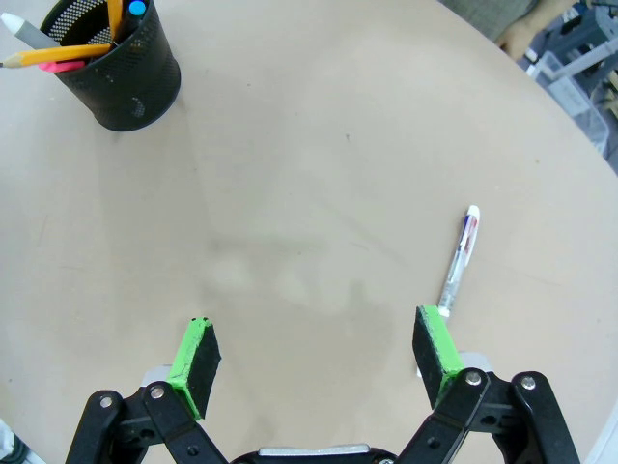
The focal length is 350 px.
Point to the holder. Answer: (117,72)
What's the distance to the spot at pixel (44,328) from the camera position, in inches? Answer in a sentence. Answer: I'd estimate 8.4 in.
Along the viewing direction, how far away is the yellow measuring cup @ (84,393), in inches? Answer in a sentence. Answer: I can't spot any yellow measuring cup.
Give a pixel on the table, and its distance along the optical axis in inches. Answer: (319,174), 9.9 in
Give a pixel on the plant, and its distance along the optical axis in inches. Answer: There isn't a plant in this view.
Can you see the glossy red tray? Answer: no
